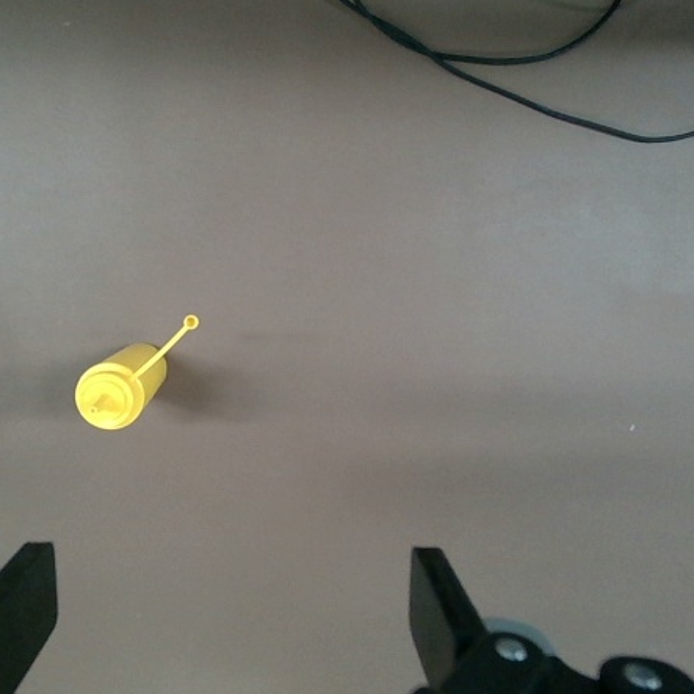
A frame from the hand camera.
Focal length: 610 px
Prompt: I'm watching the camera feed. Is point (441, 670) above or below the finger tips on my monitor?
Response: Below

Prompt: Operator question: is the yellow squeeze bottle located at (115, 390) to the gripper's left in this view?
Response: Yes

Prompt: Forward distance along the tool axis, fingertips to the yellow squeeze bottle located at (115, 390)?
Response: 25.7 cm

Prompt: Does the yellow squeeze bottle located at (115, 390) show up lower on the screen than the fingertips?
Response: No

